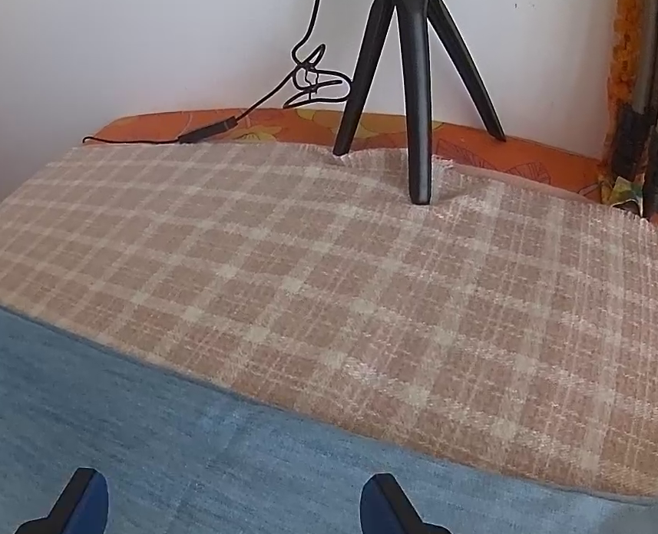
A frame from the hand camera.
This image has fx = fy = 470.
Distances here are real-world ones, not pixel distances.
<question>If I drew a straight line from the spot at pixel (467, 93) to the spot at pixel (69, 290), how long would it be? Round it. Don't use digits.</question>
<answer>Fifteen inches.</answer>
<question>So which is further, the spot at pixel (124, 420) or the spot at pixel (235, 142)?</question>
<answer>The spot at pixel (235, 142).</answer>
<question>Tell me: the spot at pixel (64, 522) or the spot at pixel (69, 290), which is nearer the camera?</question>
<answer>The spot at pixel (64, 522).</answer>
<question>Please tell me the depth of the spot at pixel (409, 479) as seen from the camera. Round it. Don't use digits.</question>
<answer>Seven inches.</answer>
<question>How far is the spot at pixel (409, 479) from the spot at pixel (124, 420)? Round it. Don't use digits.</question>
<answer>Six inches.</answer>
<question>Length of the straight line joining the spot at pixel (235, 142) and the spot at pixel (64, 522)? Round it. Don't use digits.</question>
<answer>Sixteen inches.</answer>
